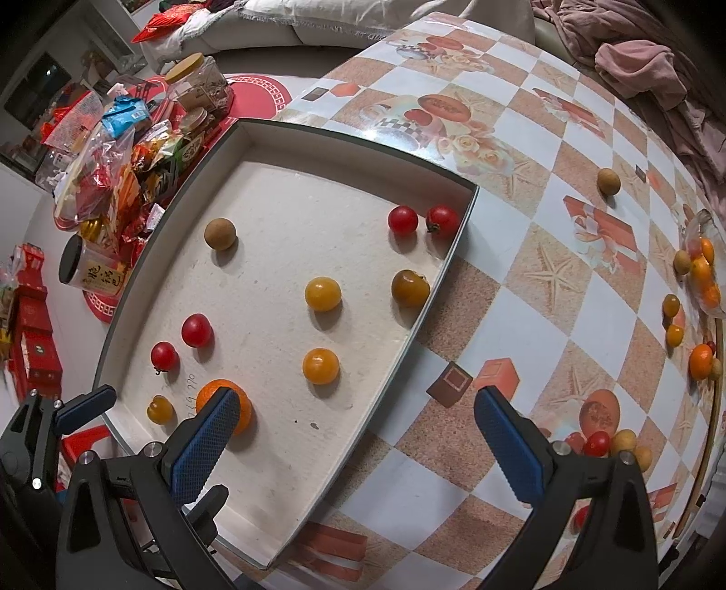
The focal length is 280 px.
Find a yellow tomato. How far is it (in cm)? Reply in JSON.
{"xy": [320, 366], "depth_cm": 15.6}
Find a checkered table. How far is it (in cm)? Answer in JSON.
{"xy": [522, 295], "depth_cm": 16.7}
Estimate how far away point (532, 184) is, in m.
0.18
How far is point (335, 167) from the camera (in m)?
0.20
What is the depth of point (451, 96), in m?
0.21
